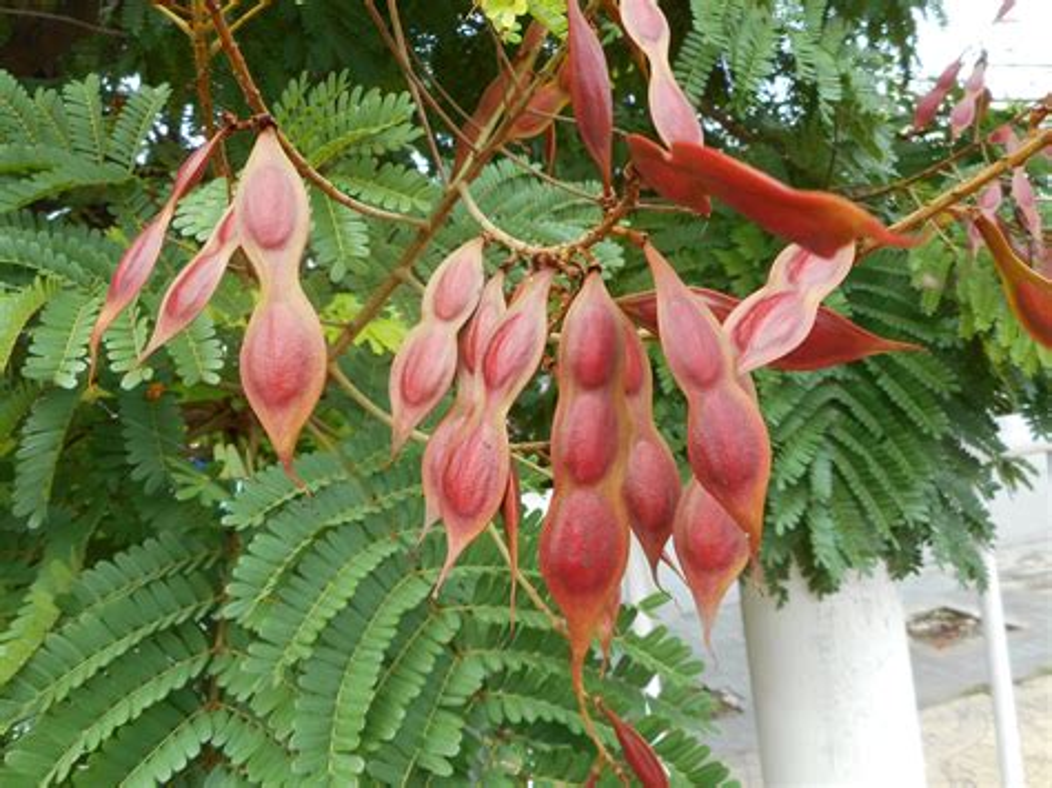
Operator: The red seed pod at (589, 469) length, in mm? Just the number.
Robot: 98
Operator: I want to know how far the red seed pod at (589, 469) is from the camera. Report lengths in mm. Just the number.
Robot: 374
